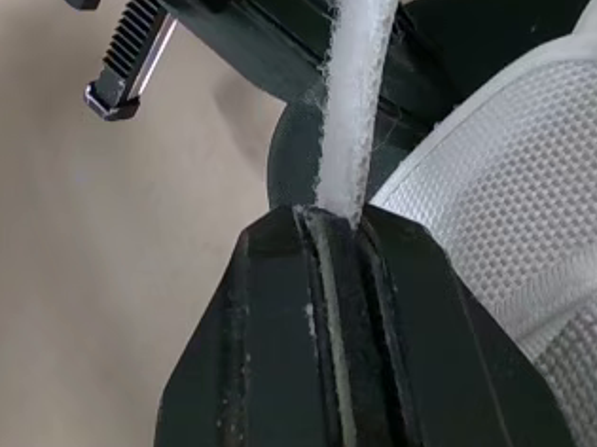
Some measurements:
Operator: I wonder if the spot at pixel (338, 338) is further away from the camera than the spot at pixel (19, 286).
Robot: No.
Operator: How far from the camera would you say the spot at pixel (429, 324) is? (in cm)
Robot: 6.7
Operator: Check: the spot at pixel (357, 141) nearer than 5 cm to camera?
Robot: No.
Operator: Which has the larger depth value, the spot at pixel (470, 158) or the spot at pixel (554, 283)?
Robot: spot at pixel (470, 158)
